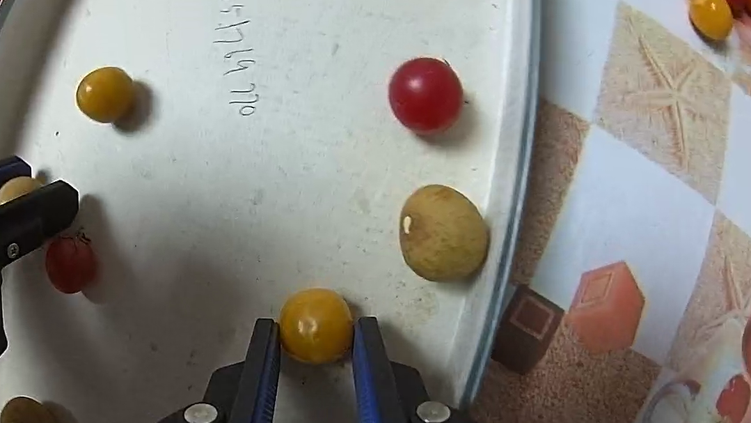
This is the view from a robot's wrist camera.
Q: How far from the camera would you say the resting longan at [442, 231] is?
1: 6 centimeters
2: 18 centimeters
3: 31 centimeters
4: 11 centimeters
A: 4
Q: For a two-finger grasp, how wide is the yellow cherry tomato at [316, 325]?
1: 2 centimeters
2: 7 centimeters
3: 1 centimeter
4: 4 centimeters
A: 1
